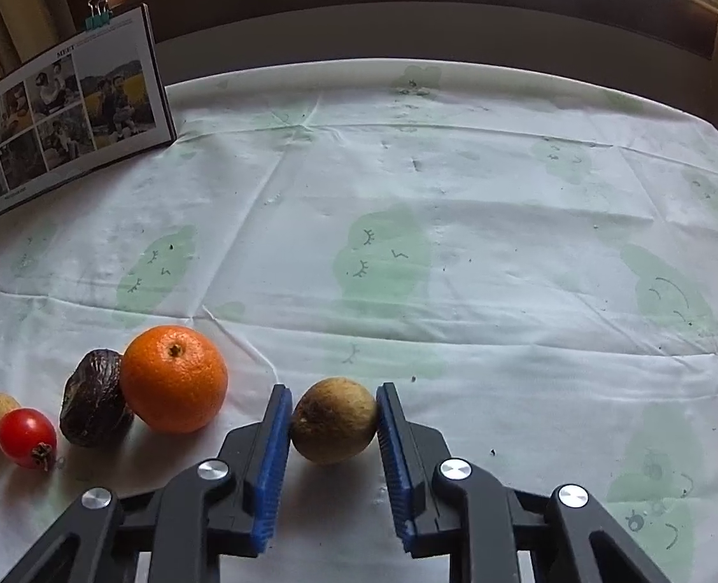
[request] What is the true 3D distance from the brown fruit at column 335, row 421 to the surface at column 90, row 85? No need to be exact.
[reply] ~0.37 m
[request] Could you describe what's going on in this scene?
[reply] A gripper with two dark jaws is holding a round, tan-brown object over a white cloth with pale green cartoon faces. To the left are an orange, a dark wrinkled object and a small shiny red fruit, with part of another tan object at the edge. A board of photos stands at the upper left.
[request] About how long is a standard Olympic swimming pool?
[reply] An Olympic swimming pool is 50 metres long.
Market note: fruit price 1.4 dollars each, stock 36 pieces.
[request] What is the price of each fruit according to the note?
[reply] The fruit costs 1.4 dollars each.
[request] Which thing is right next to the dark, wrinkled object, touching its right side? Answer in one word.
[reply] Orange
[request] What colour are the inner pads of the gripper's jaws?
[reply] Blue
